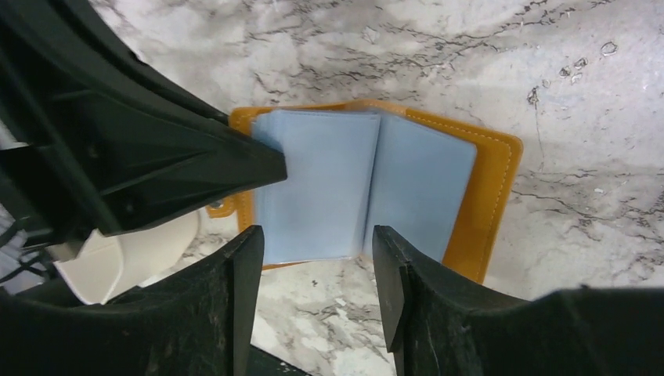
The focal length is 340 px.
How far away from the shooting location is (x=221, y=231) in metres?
0.306

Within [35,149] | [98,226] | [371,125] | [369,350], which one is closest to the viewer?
[35,149]

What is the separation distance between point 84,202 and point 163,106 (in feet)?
0.165

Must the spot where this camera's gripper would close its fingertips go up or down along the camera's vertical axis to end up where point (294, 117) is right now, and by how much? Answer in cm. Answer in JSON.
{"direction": "up", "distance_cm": 5.3}

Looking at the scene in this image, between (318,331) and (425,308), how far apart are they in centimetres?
22.7

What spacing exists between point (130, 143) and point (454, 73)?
0.548 feet

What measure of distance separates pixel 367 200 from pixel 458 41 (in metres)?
0.101

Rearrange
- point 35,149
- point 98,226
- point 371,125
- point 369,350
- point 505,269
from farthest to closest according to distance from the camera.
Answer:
1. point 369,350
2. point 505,269
3. point 371,125
4. point 98,226
5. point 35,149

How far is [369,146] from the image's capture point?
0.585 feet

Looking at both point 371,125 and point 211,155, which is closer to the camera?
point 211,155

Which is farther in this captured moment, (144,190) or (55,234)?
(144,190)

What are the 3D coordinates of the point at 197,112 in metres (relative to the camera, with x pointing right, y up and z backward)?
(-0.062, 0.035, -0.153)

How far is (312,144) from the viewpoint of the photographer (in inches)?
6.67

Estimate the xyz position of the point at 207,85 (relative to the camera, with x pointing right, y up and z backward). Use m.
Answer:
(-0.103, 0.085, -0.275)

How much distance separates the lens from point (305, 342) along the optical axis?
29.0 cm

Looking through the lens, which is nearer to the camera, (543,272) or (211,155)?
(211,155)

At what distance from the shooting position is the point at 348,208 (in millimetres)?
189

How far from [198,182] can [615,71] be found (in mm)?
204

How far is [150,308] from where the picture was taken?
6.1cm

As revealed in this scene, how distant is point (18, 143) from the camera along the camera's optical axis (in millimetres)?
113

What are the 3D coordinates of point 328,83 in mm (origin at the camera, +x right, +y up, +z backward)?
(-4, 71, -227)

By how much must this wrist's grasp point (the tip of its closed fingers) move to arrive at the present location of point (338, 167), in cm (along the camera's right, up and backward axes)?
(0.9, 3.0, -2.9)

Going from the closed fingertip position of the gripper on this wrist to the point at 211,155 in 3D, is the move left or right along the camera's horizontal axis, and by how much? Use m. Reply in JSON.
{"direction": "left", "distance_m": 0.048}

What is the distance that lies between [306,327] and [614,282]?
21.4 centimetres

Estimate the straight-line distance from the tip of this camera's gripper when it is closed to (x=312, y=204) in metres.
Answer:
0.035

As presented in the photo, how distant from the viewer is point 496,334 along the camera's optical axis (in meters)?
0.048

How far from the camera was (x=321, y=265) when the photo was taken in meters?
0.264
